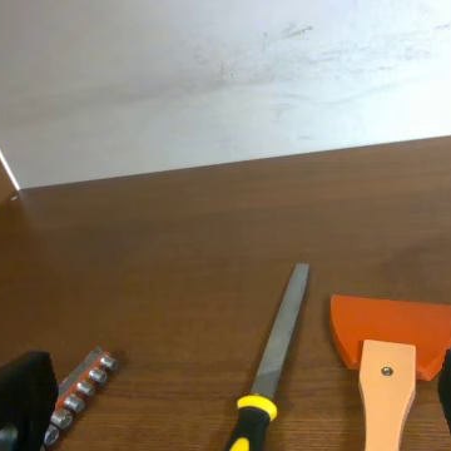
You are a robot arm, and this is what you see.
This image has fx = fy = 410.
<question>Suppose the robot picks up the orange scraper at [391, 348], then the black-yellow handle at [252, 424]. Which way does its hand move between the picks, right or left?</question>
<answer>left</answer>
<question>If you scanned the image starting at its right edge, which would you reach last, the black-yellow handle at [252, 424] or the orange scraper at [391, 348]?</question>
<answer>the black-yellow handle</answer>
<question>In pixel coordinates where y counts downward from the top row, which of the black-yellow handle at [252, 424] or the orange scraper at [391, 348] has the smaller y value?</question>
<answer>the orange scraper</answer>
